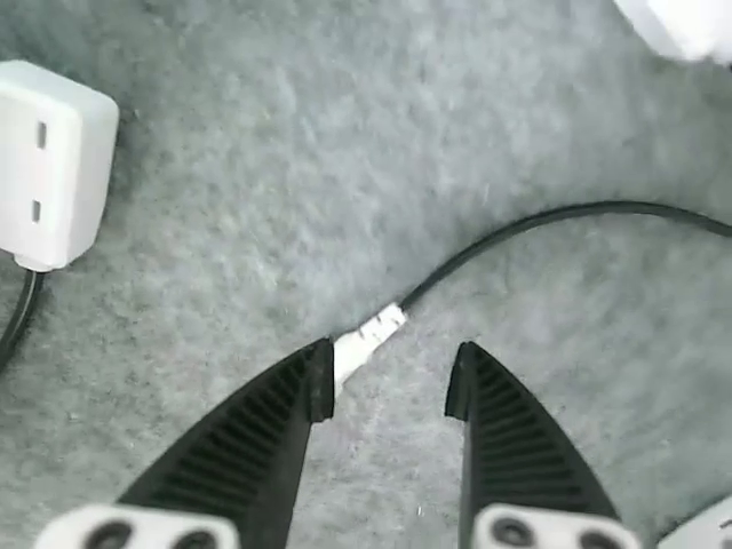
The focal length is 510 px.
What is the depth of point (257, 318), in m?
0.170
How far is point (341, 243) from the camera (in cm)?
16.0
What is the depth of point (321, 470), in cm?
19.4
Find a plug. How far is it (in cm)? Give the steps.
Position in the image: (368, 332)
Edge pixels: (346, 333), (370, 355)
Span in pixels = sqrt((370 - 346)^2 + (355 - 333)^2) = 33 px
Physical span ≈ 1.1 cm
Distance from the camera = focal length * physical span / span in pixels = 510 * 1.1 / 33 = 17.0 cm
